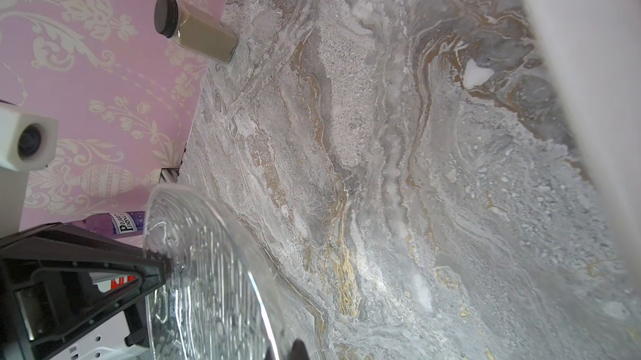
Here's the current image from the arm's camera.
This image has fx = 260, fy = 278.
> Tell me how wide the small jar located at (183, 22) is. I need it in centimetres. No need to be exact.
about 5 cm
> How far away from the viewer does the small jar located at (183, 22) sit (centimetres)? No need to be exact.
about 34 cm
